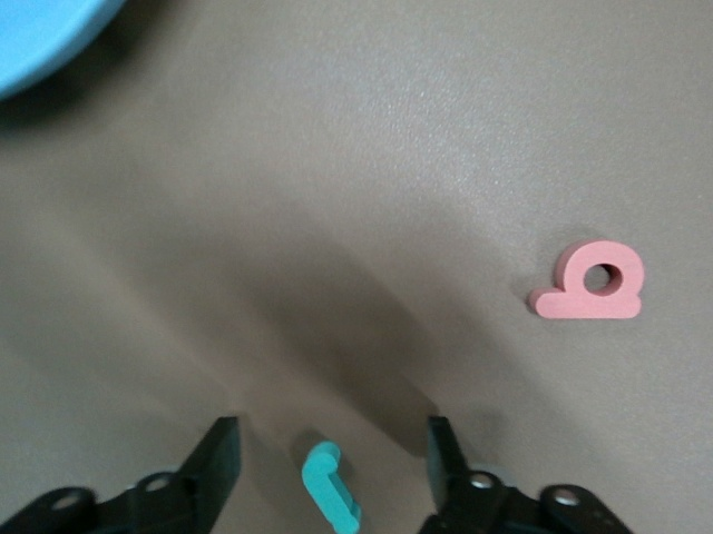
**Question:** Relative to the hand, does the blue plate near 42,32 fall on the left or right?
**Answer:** Pretty sure it's left.

